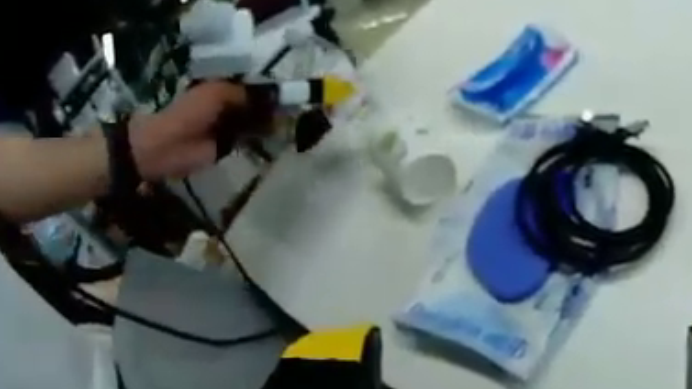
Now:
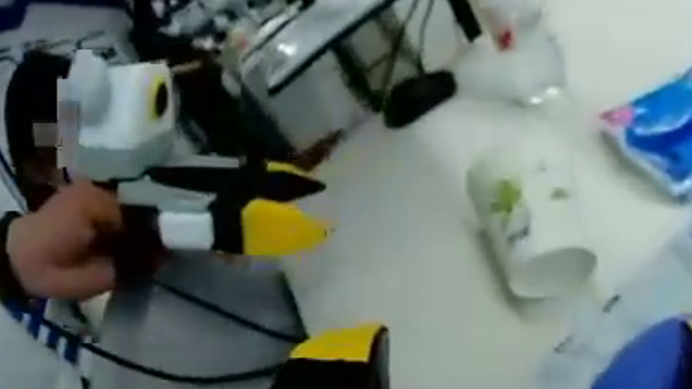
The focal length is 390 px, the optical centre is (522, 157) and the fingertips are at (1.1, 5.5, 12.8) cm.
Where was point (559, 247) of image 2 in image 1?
[426, 154]
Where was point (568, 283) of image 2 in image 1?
[441, 189]
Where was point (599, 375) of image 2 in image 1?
[470, 230]
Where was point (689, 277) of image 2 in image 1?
[512, 159]
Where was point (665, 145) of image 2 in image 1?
[492, 96]
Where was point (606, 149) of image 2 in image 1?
[454, 109]
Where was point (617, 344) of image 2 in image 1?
[476, 208]
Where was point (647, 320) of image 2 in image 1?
[491, 188]
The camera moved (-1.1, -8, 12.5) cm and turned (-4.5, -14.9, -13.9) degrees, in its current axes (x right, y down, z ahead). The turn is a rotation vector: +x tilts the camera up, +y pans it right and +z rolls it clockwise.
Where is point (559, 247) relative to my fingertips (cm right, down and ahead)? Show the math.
Match in image 1: (426, 154)
Lens distortion: small
Without the rotation = (426, 154) rotated by (4.5, 14.9, 13.9) degrees = (535, 114)
Parallax in y = 114 − 247 = -133 px
Pixels from centre = 114 − 157 = -43 px
Depth = (focal length × move down − pixels from centre × move ahead) / parallax = (390 × (-8) − (-43) × 12.5) / (-133) = (-3120 − (-537.5)) / (-133) = -2582.5 / (-133) = 19.4 cm
Right of the camera = (x − centre x) × depth / focal length = (559 − 522) × 19.4 / 390 = 1.8 cm
Down from the camera = (y − centre y) × depth / focal length = (247 − 157) × 19.4 / 390 = 4.5 cm
From the fingertips = (right, down, depth) − fingertips = (1.8, 4.5, 19.4) − (1.1, 5.5, 12.8) = (0.7, -1.0, 6.6) cm
Between the fingers? no
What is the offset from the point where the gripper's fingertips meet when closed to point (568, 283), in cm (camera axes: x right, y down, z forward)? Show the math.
Match in image 1: (441, 189)
Lens distortion: small
Without the rotation = (441, 189) rotated by (4.5, 14.9, 13.9) degrees = (541, 150)
Parallax in y = 150 − 283 = -133 px
Pixels from centre = 150 − 157 = -7 px
Depth = (focal length × move down − pixels from centre × move ahead) / parallax = (390 × (-8) − (-7) × 12.5) / (-133) = (-3120 − (-87.5)) / (-133) = -3032.5 / (-133) = 22.8 cm
Right of the camera ≈ 2.8 cm
Down from the camera ≈ 7.7 cm
From the fingertips = (right, down, depth) − fingertips = (2.8, 7.7, 22.8) − (1.1, 5.5, 12.8) = (1.7, 2.2, 10.0) cm
Between the fingers? no
